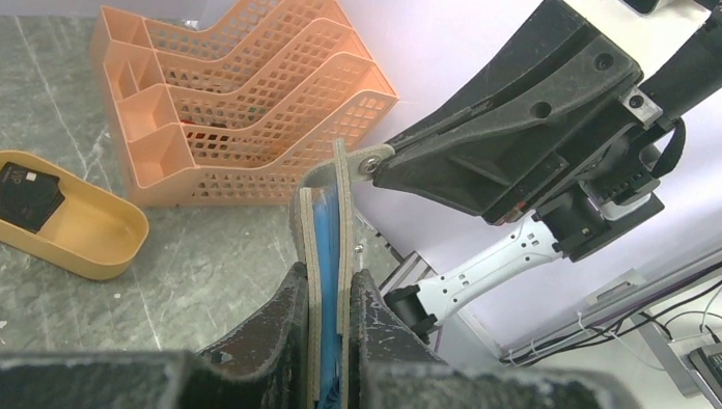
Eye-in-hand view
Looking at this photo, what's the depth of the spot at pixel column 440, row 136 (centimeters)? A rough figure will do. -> About 20 cm.
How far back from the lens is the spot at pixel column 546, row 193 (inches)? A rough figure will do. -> 9 in.
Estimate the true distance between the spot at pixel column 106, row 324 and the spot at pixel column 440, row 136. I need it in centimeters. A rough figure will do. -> I'd say 48 cm.
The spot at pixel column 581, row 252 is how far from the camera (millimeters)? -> 560 mm.
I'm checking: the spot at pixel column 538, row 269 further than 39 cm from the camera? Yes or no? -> yes
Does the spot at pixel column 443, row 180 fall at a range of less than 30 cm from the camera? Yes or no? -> yes
